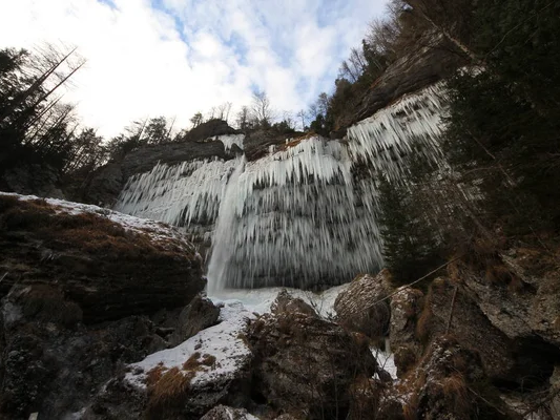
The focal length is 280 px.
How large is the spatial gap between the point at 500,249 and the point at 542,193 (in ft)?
4.25

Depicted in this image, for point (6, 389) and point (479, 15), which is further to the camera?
point (479, 15)

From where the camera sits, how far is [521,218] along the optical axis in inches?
221

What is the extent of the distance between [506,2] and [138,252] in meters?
9.48

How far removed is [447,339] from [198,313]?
19.2 feet

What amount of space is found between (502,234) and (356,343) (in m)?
4.08

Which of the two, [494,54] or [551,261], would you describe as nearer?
[551,261]

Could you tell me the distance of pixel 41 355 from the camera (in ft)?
16.7

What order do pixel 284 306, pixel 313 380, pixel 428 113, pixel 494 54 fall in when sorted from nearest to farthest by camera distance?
pixel 313 380, pixel 494 54, pixel 284 306, pixel 428 113

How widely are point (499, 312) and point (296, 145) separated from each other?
1403 cm

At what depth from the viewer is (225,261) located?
16.5 m

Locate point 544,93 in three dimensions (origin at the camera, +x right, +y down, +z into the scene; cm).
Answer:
(489, -215, 539)

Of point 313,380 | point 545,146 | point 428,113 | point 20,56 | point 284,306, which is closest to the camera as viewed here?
point 313,380

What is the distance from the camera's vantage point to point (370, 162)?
16.1m

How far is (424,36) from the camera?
54.9 feet

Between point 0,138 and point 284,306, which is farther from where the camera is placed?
point 0,138

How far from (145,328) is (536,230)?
8.60 meters

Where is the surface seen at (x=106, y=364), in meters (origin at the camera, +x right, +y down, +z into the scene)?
(-3.59, 3.20, 5.75)

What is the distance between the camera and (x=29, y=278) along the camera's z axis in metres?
5.85

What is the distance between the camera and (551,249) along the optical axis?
5.22 meters

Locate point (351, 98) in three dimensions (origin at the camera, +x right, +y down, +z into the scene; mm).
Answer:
(6184, -9747, 24862)

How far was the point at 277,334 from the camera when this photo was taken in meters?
5.51

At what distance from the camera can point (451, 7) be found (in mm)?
11309
